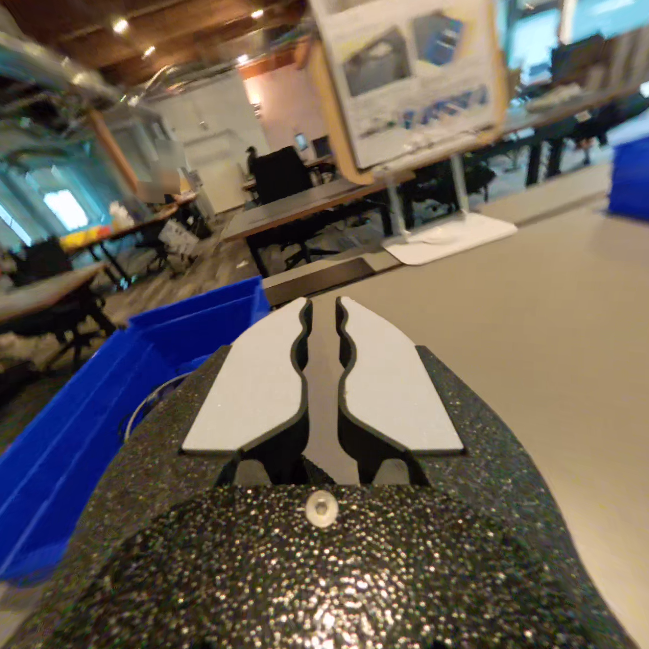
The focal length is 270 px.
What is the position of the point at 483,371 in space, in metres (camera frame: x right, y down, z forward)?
(0.168, 0.050, 0.287)

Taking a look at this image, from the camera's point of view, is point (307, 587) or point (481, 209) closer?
point (307, 587)

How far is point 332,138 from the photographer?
0.50 metres

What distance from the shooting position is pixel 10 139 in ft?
15.52

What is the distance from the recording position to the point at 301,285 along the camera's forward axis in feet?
1.91

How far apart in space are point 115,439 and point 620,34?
3.19 metres

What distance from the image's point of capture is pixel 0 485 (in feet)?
0.71

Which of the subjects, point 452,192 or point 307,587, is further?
point 452,192

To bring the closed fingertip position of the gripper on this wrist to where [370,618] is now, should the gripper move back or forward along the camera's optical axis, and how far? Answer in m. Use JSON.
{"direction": "back", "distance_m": 0.105}

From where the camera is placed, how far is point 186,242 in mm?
3921

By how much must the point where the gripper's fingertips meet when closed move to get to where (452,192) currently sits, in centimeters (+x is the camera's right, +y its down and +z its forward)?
(98.8, -100.9, 195.2)

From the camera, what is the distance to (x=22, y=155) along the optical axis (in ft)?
15.98

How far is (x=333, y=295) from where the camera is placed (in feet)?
1.66

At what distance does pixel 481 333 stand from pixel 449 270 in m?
0.17

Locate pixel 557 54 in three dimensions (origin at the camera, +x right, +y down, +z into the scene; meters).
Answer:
(1.781, -2.057, 2.077)

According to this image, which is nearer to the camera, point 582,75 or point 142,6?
point 582,75

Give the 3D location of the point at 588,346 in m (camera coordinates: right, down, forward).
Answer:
(0.268, 0.023, 0.276)

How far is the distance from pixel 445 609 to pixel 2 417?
10.568ft

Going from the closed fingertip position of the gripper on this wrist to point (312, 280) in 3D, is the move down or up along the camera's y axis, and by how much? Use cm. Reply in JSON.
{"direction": "up", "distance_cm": 8.6}

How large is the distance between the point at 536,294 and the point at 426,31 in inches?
19.13

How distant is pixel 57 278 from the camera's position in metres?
2.19

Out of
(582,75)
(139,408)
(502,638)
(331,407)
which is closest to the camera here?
(502,638)

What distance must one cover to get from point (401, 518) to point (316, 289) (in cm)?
51.2

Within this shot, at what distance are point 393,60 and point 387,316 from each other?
1.481 ft

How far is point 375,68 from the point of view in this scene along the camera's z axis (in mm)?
472

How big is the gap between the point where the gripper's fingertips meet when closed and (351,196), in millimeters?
1673

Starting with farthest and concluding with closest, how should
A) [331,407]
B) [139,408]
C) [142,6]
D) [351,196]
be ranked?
[142,6], [351,196], [139,408], [331,407]
